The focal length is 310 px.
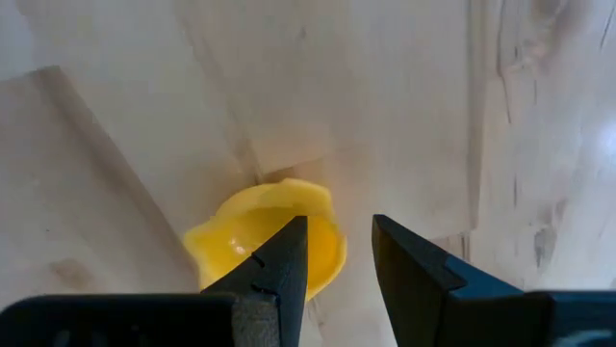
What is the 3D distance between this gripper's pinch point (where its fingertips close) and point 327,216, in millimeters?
8

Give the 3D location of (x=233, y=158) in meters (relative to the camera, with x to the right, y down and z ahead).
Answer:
(-0.029, -0.006, 0.114)

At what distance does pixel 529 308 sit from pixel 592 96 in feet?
0.400

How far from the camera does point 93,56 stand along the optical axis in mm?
91

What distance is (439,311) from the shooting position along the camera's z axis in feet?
0.202

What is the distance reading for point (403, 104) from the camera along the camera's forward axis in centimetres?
11.1

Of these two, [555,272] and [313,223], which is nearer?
[313,223]

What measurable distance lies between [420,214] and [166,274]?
11.9 centimetres

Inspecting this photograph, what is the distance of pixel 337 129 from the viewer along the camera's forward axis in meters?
0.113

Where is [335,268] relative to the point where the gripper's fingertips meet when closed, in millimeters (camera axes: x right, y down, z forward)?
(-2, 17, 10)

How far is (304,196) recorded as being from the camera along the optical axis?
0.110 m

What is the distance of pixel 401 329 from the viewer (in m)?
0.081

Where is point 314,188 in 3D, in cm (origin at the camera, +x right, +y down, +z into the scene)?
(0.0, 0.5, 11.2)

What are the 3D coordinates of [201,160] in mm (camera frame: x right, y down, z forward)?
(-40, -5, 113)

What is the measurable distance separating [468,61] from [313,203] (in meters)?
0.072

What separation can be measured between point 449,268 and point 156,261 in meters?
0.122

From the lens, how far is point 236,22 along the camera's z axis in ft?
0.297

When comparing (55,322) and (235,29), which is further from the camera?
(235,29)

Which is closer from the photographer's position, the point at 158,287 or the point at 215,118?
the point at 215,118

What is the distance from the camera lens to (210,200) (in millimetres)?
123

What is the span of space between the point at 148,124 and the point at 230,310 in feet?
0.291

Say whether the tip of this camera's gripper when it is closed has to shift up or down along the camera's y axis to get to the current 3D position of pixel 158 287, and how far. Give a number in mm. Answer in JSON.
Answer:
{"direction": "down", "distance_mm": 35}

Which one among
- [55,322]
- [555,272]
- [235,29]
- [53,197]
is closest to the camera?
[55,322]

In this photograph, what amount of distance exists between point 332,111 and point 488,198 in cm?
8.6

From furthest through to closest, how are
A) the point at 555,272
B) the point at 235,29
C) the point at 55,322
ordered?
the point at 555,272
the point at 235,29
the point at 55,322

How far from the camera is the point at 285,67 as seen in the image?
9.9 cm

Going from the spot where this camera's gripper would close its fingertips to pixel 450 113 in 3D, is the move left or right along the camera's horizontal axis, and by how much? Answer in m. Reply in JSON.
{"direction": "right", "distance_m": 0.040}
